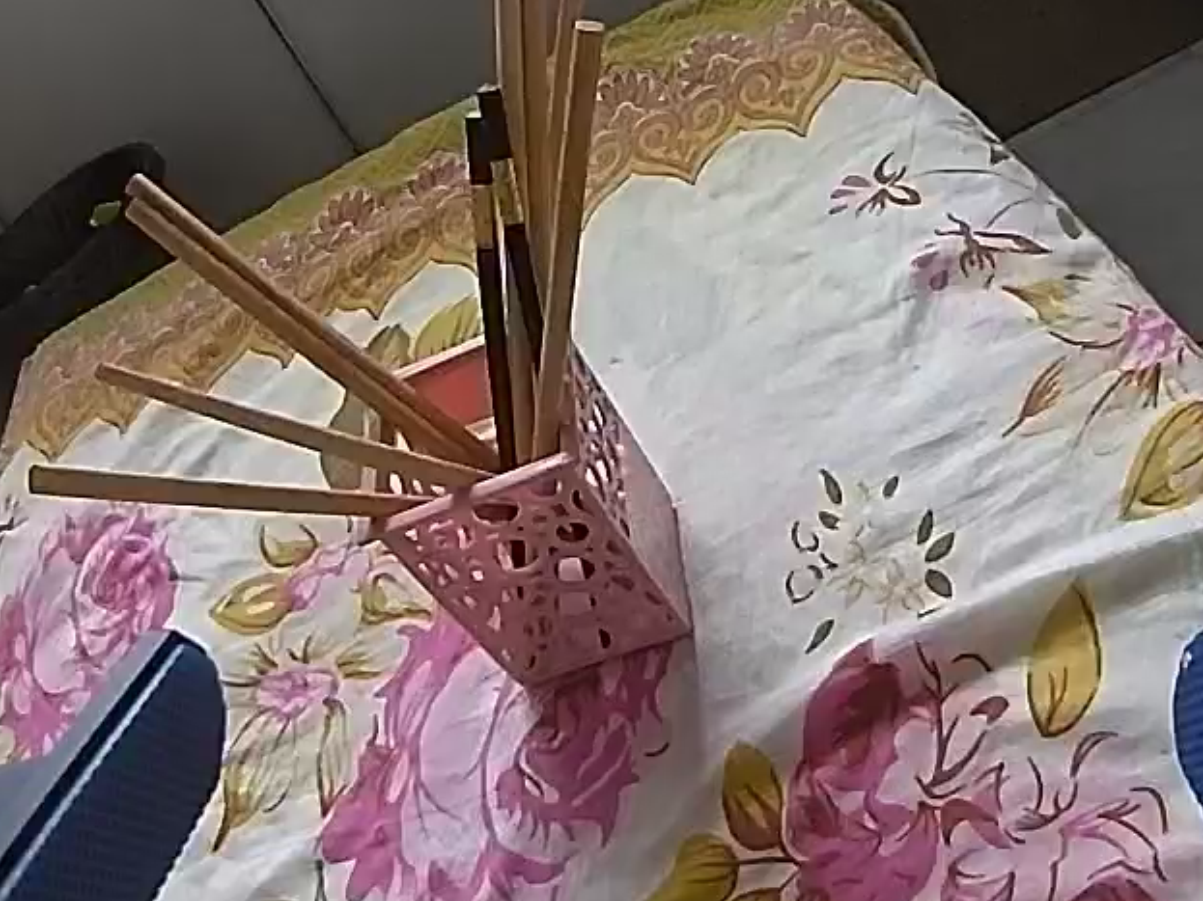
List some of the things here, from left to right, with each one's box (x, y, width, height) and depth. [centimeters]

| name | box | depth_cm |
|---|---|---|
| wooden chopstick | [127, 176, 360, 293] | 38.2 |
| pink plastic basket | [380, 357, 309, 328] | 38.3 |

